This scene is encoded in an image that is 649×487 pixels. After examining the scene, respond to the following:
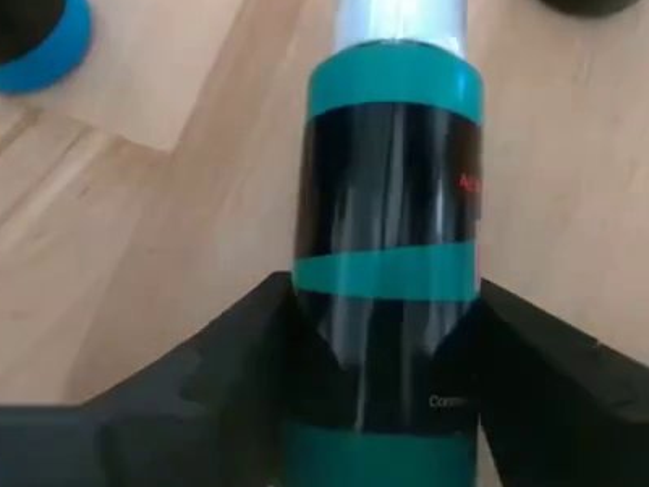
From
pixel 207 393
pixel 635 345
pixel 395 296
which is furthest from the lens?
pixel 635 345

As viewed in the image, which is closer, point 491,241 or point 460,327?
point 460,327

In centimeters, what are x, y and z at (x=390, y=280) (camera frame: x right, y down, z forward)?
(1.0, 0.6, 8.2)

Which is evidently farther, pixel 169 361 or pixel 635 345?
pixel 635 345

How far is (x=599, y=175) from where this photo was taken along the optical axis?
0.117 meters

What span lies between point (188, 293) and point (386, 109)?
5.8 centimetres

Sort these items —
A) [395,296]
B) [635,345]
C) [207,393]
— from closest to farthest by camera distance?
[207,393]
[395,296]
[635,345]

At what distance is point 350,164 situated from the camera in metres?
0.087

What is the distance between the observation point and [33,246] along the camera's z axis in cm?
11.4

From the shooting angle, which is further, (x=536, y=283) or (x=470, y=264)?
(x=536, y=283)

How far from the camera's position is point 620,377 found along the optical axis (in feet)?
0.210

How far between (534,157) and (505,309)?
0.047 metres

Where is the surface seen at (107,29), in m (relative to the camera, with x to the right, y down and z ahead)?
(-0.051, -0.050, 0.122)

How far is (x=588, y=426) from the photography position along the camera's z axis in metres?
0.061

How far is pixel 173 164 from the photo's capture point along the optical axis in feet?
0.385

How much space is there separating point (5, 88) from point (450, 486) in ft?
0.396

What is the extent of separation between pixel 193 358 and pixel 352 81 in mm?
52

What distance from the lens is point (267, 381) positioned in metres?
0.082

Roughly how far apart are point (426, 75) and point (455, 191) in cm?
2.1

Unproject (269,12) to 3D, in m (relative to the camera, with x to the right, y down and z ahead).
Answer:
(-0.013, -0.055, 0.123)

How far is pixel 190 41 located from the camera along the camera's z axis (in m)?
0.122

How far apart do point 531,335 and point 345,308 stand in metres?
0.028

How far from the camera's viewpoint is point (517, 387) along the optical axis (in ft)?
0.258
